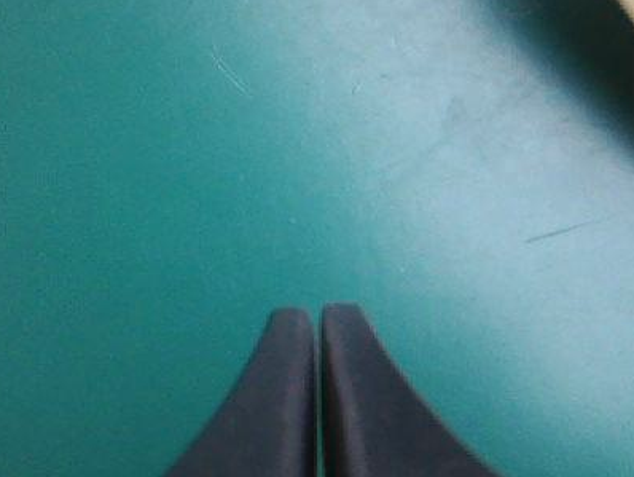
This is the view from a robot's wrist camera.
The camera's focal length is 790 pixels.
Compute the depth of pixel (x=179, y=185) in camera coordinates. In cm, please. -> approximately 21.1 cm
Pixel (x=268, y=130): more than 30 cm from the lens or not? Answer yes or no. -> no
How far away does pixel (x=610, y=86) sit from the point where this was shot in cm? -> approximately 19.5 cm
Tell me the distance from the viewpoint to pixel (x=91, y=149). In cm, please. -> approximately 21.7 cm
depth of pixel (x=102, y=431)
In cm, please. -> approximately 20.6 cm
